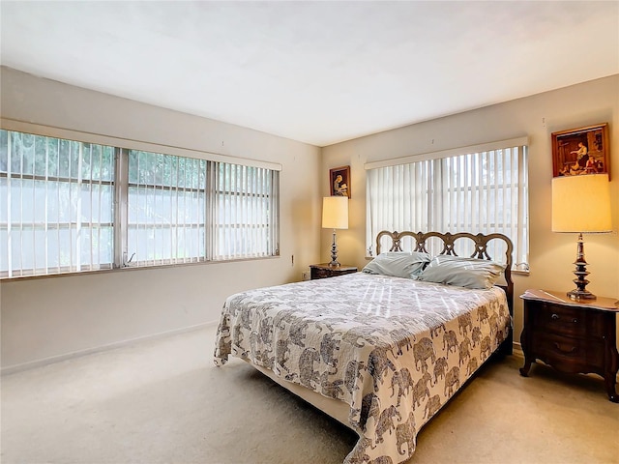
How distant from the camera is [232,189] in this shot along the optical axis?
158 inches

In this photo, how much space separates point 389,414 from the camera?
149 centimetres

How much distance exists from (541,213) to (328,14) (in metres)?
2.61

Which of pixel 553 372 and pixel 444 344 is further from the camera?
pixel 553 372

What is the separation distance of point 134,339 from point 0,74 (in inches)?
102

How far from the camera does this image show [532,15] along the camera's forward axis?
1.87 meters

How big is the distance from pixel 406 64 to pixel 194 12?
1.57 metres

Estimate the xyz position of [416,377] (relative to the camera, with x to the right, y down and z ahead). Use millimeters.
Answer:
(576, 784, 1671)

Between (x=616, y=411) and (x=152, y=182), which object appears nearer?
(x=616, y=411)

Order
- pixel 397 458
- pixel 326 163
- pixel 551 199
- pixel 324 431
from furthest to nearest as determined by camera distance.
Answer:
pixel 326 163 → pixel 551 199 → pixel 324 431 → pixel 397 458

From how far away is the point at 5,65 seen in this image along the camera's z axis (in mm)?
2508

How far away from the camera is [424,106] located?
10.9 ft

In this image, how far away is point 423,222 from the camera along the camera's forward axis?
12.6ft

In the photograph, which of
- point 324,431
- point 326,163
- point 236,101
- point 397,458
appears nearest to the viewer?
point 397,458

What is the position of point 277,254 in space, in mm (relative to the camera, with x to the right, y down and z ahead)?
(-472, 331, 4523)

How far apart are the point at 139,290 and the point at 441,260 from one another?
319 cm

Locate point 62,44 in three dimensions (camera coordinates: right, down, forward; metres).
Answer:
(-1.77, -1.34, 2.22)

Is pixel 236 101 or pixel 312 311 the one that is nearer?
pixel 312 311

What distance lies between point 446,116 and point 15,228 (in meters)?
4.37

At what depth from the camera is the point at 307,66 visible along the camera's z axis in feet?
8.14

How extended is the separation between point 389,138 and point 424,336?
3055mm

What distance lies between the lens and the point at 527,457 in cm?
165

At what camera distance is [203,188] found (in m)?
3.76
